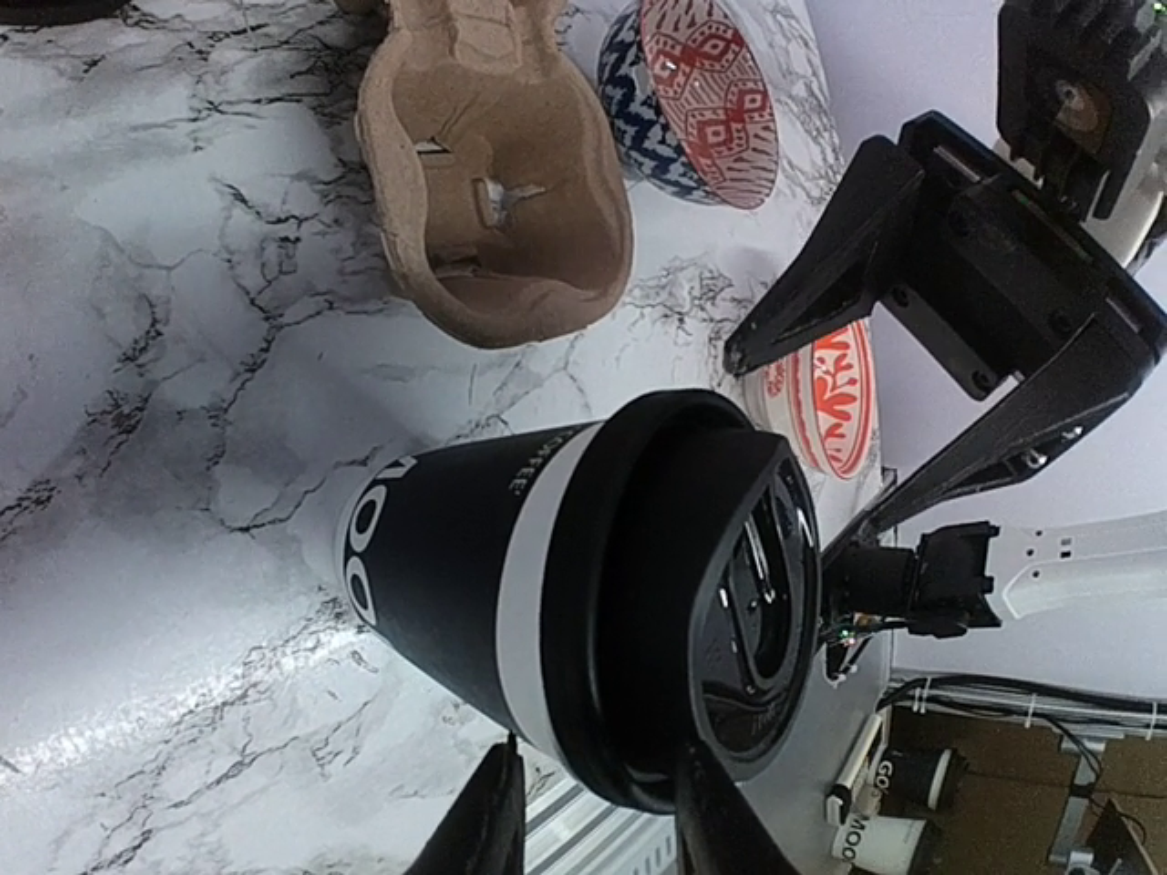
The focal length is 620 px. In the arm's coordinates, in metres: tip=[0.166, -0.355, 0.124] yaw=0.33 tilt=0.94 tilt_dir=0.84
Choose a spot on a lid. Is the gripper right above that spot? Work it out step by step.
Lid: at (730, 604)
Going straight down, the gripper lands at: (600, 770)
Gap right in the image ≈ 0.024 m
Gap up in the image ≈ 0.026 m
Image right, in the arm's axes = (cos(yaw), sin(yaw)) = (cos(0.33), sin(0.33)) = (0.946, 0.324)
Image up, in the arm's axes = (-sin(yaw), cos(yaw)) = (-0.324, 0.946)
Move = gap right × image right + gap up × image up = 0.024 × (0.946, 0.324) + 0.026 × (-0.324, 0.946) = (0.014, 0.032) m
New position = tip + move = (0.166, -0.355) + (0.014, 0.032) = (0.180, -0.323) m
Length of the move = √(0.014² + 0.032²) = 0.035 m
Lined up (within 0.02 m)? 0.035 ≥ 0.02, so no
